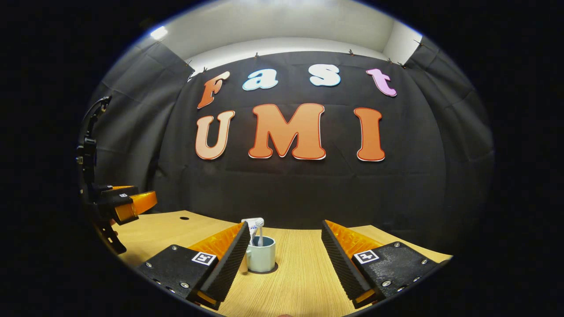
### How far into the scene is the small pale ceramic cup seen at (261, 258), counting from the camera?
23.2 cm.

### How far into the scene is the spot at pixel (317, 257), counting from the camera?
29.6 cm.

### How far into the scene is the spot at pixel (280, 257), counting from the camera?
30.5 cm.

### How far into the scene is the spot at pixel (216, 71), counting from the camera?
88.3 cm.

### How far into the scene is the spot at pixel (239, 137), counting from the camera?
69.9 cm.

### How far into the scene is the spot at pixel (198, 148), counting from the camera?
78.2 cm.

